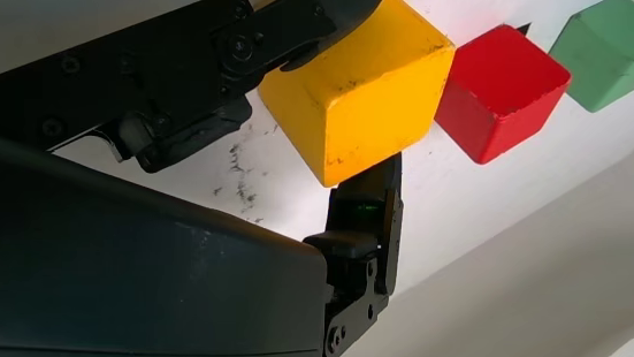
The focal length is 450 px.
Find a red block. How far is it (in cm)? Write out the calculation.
Location: (505, 86)
Endpoints: (456, 142), (534, 45)
Apparent size = √((534 − 456)² + (142 − 45)²) = 124 px
Real size ≈ 6.2 cm
Distance from the camera = focal length × real size / apparent size = 450 × 6.2 / 124 = 22.5 cm
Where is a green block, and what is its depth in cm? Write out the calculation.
Location: (602, 44)
Endpoints: (586, 8), (628, 92)
Apparent size = √((628 − 586)² + (92 − 8)²) = 94 px
Real size ≈ 5.9 cm
Distance from the camera = focal length × real size / apparent size = 450 × 5.9 / 94 = 28.2 cm
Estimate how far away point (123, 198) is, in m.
0.061
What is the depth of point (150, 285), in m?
0.062
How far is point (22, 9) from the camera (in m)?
0.114
